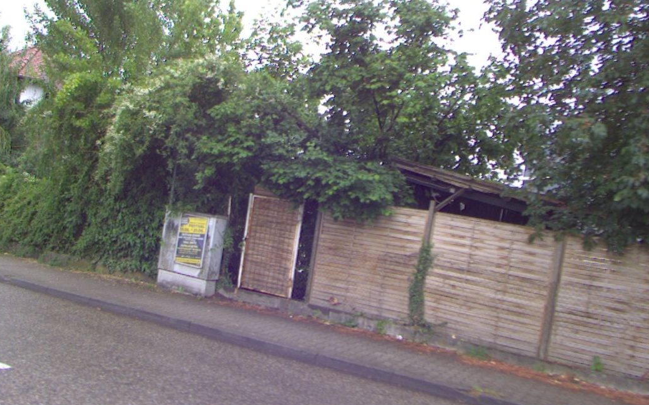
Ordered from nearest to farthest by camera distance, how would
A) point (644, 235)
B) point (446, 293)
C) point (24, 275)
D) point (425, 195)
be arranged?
point (644, 235) < point (446, 293) < point (24, 275) < point (425, 195)

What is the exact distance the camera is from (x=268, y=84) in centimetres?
1146

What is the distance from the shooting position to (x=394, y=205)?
1018 cm

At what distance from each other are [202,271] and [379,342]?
3.53m

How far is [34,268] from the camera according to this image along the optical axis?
38.4ft

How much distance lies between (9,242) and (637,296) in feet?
41.7

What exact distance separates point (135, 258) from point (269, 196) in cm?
316

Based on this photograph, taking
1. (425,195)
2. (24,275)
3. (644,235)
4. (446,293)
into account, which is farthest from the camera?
(425,195)

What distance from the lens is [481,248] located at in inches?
367

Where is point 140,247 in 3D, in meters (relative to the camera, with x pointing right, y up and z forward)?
(-3.51, -0.83, 11.48)

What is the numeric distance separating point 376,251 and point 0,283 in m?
6.44

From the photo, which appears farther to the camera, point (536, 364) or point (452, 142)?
point (452, 142)

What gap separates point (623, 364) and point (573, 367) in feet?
2.02

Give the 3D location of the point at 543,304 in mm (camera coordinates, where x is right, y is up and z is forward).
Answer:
(3100, -1407, 8919)

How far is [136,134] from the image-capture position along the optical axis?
33.3 ft

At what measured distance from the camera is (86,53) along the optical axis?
11.8 metres

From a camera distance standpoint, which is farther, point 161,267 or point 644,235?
point 161,267

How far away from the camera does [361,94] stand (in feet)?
33.9

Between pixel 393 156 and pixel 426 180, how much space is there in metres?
0.72

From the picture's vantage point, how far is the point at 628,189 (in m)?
7.95

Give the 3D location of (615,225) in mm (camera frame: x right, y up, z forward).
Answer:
(3800, -294, 8359)

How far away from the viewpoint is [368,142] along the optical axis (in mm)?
11842

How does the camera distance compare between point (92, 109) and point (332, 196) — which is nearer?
point (332, 196)
